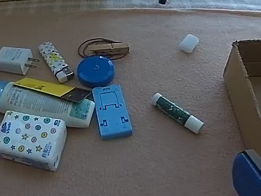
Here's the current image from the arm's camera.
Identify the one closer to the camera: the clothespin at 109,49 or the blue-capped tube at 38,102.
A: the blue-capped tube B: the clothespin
A

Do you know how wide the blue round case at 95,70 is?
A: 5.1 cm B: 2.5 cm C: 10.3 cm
A

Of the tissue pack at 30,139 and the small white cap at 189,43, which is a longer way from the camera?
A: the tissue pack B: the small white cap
B

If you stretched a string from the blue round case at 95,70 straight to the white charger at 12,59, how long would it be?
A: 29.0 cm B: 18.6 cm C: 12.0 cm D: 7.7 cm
C

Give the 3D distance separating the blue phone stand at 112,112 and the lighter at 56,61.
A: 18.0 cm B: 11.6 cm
B

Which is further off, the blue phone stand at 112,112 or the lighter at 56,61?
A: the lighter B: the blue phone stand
A

